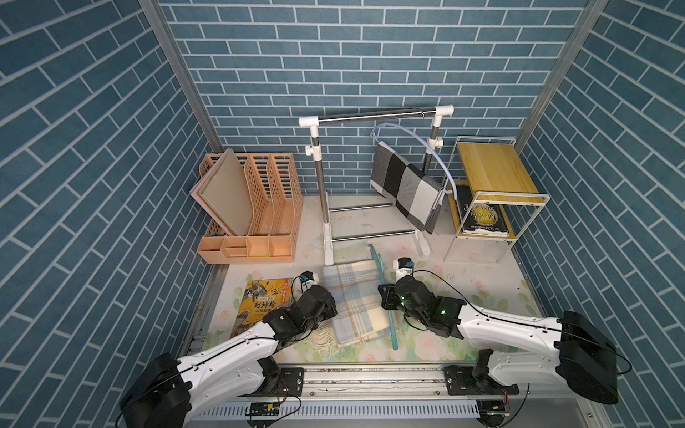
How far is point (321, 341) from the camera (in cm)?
82.6
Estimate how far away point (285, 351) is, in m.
0.808
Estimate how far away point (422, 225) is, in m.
0.956
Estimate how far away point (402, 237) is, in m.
1.068
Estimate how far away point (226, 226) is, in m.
0.938
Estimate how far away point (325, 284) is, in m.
0.870
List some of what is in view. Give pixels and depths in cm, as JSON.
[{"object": "orange plastic file organizer", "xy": [275, 212], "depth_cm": 105.6}, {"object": "beige flat board", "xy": [229, 197], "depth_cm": 101.8}]
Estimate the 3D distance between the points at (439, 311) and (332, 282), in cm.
38.2
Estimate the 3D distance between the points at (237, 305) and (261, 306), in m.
0.090
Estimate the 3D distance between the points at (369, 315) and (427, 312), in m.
0.250
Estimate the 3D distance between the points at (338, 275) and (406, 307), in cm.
31.4
